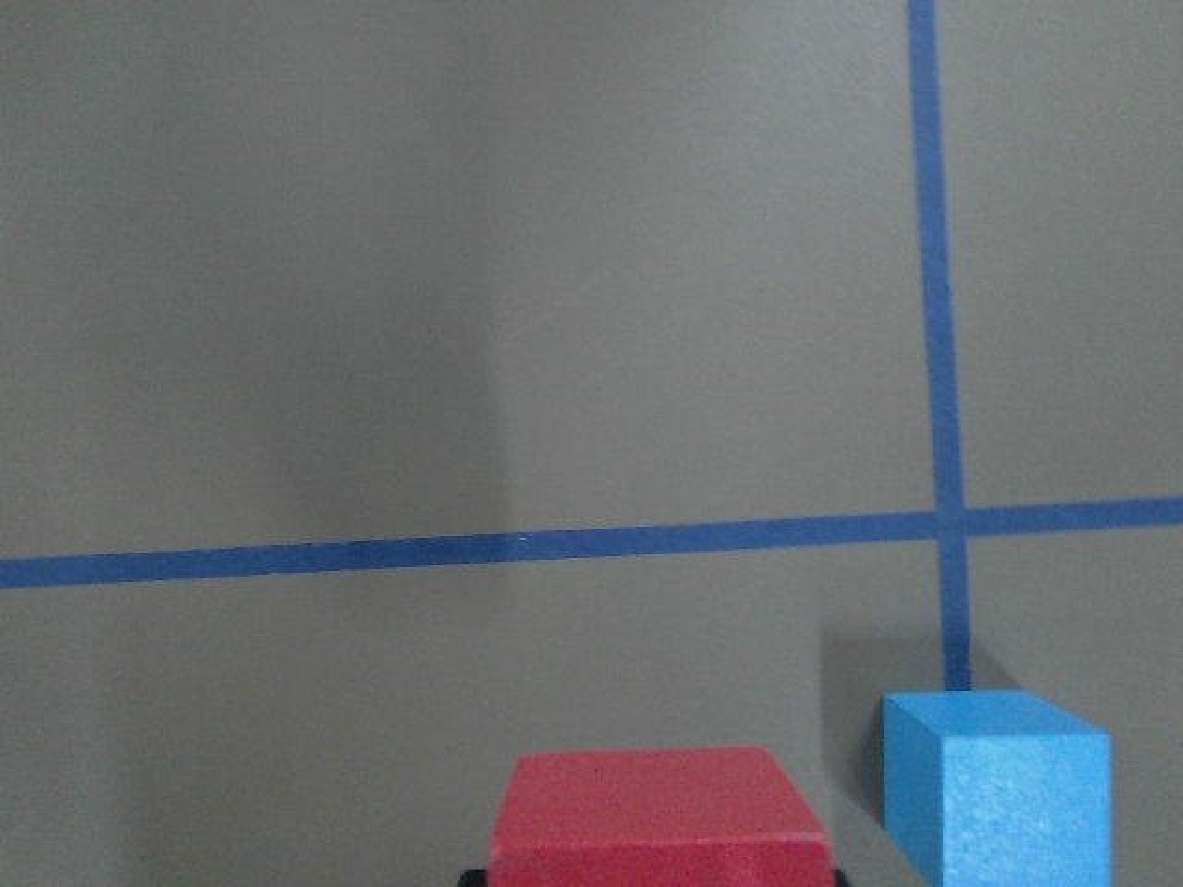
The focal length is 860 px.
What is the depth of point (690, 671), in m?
0.295
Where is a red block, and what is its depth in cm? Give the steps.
Location: (695, 817)
Endpoints: (500, 817), (816, 817)
Span in pixels = 816 - 500 = 316 px
Actual span ≈ 5.0 cm
Distance = focal length × actual span / span in pixels = 860 × 5.0 / 316 = 13.6 cm
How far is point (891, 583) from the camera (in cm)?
29.6
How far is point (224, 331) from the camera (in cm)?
29.4
